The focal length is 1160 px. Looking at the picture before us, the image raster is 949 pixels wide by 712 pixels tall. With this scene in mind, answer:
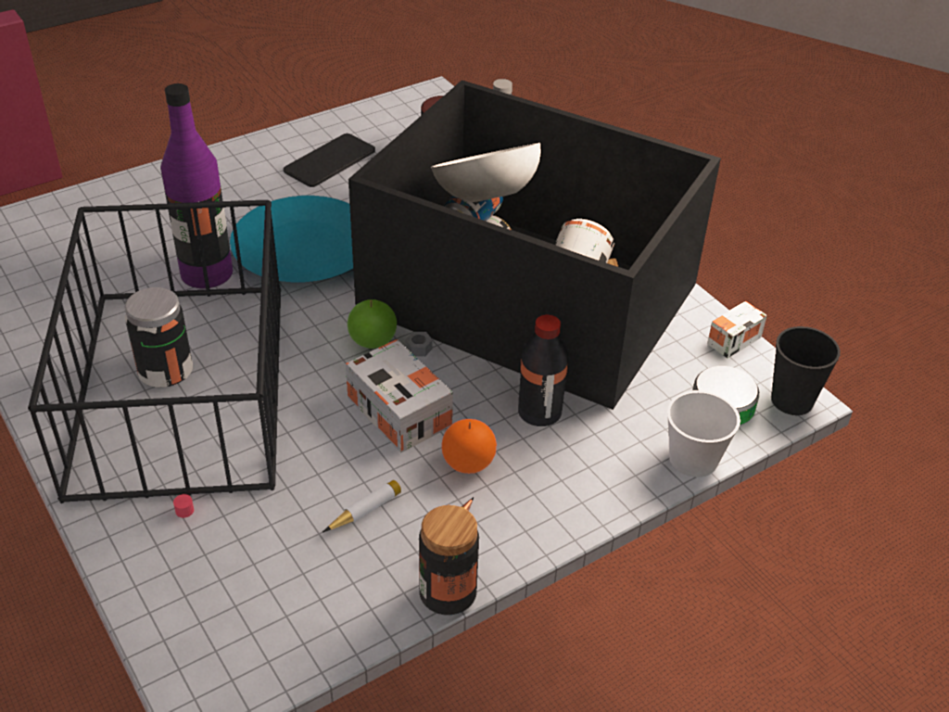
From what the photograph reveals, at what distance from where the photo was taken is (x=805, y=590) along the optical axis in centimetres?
240.0

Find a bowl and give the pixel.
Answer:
[488,173]

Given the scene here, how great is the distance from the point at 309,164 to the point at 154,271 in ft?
1.12

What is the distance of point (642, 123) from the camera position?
3.74 meters

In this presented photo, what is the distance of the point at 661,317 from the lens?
1.57 metres

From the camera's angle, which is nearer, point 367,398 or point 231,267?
point 367,398

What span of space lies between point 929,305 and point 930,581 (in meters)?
0.94

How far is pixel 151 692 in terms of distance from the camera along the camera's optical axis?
1.19m

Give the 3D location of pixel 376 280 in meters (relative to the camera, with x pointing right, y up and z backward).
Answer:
(-0.134, 0.104, -1.587)

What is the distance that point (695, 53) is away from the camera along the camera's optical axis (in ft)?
13.46

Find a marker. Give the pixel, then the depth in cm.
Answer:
(366, 504), 135.9 cm

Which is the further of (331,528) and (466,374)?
(466,374)

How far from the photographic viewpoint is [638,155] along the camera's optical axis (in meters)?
1.61

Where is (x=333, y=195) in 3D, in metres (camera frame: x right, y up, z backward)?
(-0.226, 0.257, -1.851)

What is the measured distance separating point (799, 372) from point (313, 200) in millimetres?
796

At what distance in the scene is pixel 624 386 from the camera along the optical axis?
1518 millimetres

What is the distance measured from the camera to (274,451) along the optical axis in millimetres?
1427

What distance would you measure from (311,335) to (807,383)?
0.66 metres

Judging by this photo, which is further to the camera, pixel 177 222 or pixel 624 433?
pixel 177 222
